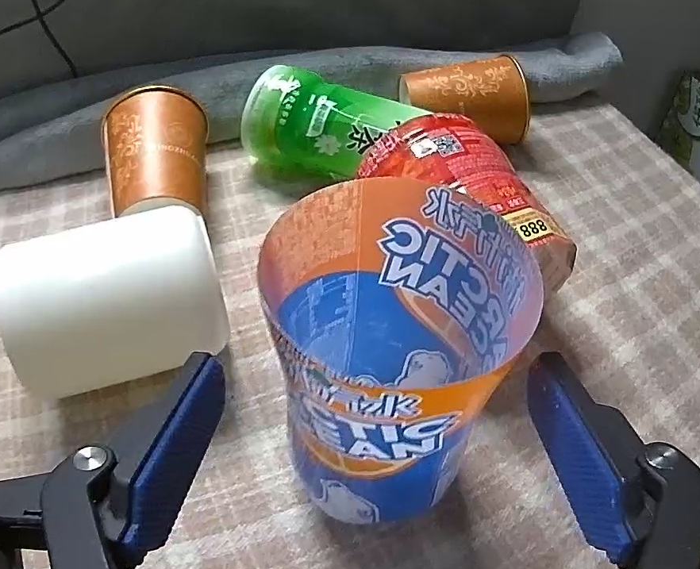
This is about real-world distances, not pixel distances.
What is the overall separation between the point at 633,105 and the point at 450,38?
14.08 inches

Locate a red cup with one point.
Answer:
[465, 184]

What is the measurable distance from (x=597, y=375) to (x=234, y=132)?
0.916 ft

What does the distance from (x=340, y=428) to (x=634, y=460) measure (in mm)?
66

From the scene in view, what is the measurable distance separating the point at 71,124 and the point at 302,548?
293mm

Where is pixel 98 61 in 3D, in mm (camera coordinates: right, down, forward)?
(-188, -157, 297)

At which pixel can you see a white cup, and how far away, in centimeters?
[108, 297], 17.4 centimeters

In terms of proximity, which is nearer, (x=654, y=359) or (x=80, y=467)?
(x=80, y=467)

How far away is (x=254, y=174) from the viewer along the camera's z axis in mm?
320

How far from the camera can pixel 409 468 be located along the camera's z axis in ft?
0.417

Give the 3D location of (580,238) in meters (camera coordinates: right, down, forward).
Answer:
(0.153, -0.028, 0.299)

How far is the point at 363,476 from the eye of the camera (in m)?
0.132

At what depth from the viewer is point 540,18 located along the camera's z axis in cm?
41.3

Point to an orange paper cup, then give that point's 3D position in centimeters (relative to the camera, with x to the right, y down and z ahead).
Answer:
[468, 95], at (8.0, -12.8, 30.8)

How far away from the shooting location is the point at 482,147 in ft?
0.718

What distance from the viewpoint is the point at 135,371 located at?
0.197m

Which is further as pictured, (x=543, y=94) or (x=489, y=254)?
(x=543, y=94)

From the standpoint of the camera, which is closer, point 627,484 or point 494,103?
point 627,484

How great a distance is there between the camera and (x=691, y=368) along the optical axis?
23.2cm

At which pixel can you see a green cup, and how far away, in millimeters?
[305,122], 277 millimeters

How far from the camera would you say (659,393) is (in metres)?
0.223
